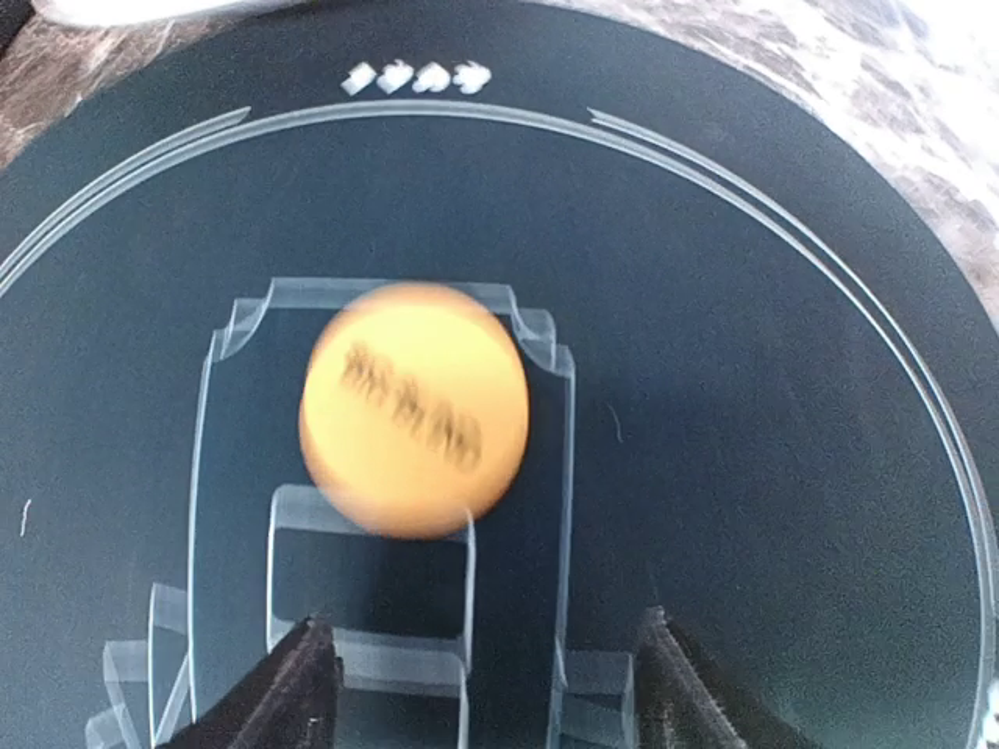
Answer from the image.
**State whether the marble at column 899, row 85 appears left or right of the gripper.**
Right

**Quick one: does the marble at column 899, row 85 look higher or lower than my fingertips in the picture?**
Higher

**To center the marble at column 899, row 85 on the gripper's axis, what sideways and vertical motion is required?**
16.5 cm right, then 12.9 cm up

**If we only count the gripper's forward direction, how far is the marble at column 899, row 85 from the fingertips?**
12.2 cm

